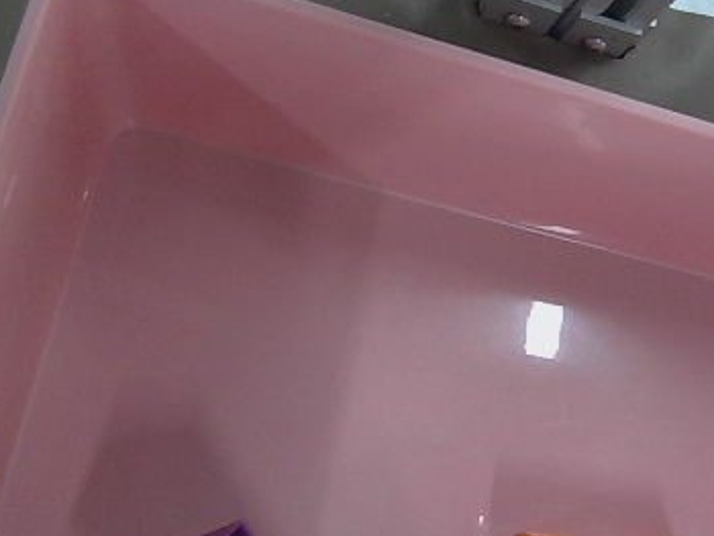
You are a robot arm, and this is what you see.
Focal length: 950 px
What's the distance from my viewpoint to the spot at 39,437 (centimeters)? Looks like 31.0 centimeters.
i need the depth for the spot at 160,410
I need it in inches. The spot at 160,410 sits about 12.5 inches away.
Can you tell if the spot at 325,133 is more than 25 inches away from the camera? No
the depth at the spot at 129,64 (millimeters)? I'd estimate 292 millimeters.
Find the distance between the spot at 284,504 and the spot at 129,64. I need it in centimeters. Around 14.8 centimeters.
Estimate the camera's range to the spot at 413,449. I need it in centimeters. Close to 32.9 centimeters.
